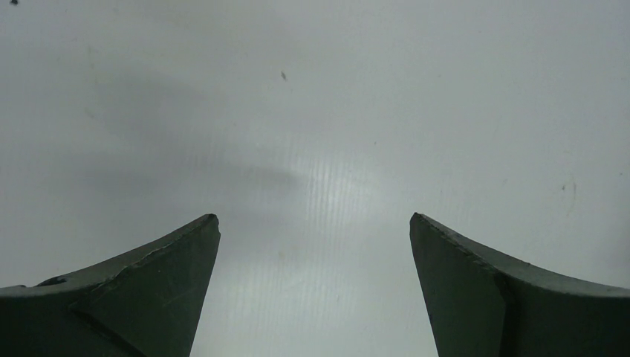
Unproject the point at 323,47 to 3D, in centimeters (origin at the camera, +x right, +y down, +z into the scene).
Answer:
(0.6, -10.8, 25.1)

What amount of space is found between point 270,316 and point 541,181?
29.4cm

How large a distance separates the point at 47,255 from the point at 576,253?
0.48m

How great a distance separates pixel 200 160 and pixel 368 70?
15.1 centimetres

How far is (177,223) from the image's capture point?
23.3cm

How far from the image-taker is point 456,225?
295 millimetres

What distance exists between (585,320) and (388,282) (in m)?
0.24

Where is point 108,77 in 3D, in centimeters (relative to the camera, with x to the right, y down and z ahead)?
(-14.1, -7.3, 21.5)

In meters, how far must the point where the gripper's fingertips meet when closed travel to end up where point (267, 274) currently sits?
0.12

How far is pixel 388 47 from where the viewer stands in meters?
0.27

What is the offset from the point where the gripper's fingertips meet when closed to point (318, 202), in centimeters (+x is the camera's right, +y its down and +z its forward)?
(0.4, -0.3, 11.0)

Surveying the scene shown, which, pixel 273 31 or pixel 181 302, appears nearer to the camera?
pixel 181 302

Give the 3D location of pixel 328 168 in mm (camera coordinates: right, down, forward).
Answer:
(10, -13, 259)

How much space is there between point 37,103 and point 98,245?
101mm

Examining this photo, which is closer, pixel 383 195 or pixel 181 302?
pixel 181 302

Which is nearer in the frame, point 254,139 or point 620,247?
point 254,139

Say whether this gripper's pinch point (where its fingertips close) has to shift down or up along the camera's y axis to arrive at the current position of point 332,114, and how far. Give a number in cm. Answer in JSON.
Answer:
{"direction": "up", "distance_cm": 7.4}

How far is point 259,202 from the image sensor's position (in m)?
0.25

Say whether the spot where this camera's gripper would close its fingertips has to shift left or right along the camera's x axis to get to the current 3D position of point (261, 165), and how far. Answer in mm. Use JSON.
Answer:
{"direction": "left", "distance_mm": 40}

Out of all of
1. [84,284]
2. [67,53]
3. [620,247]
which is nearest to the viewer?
[84,284]

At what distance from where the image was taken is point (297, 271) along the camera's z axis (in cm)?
26.0

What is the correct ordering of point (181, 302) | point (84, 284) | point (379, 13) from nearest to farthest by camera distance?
point (84, 284)
point (181, 302)
point (379, 13)

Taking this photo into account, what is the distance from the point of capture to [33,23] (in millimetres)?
203

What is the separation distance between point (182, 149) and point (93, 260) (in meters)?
0.10

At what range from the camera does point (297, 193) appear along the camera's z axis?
25.4 cm

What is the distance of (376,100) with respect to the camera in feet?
0.87

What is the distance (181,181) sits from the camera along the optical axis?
232 mm
